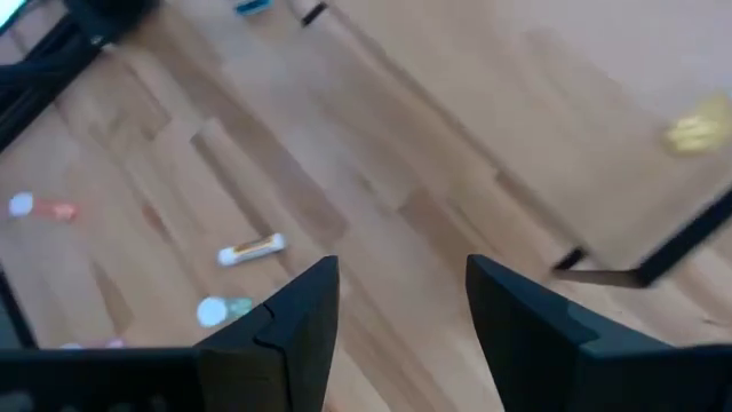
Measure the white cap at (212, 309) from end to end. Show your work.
Physical size ≈ 2.7 cm
Opposite edges: (212, 296), (212, 326)
Size in pixels = 326 - 296 = 30 px
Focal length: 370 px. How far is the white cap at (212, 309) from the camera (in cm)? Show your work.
Distance = focal length · physical size / size in pixels = 370 · 2.7 / 30 = 33.3 cm
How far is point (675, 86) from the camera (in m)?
0.210
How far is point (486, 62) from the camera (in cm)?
23.8
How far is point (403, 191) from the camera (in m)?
0.387
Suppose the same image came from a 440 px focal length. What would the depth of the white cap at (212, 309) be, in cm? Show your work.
Distance = focal length · physical size / size in pixels = 440 · 2.7 / 30 = 39.6 cm
